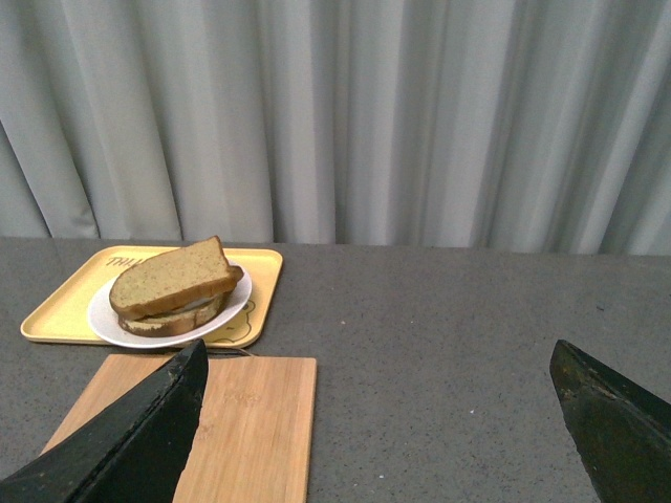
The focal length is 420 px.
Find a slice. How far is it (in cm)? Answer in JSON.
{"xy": [180, 277], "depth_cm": 50.6}
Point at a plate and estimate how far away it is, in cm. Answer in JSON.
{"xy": [101, 316], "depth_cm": 51.9}
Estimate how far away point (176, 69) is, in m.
0.60
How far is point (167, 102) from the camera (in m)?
0.64
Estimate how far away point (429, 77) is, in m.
0.63
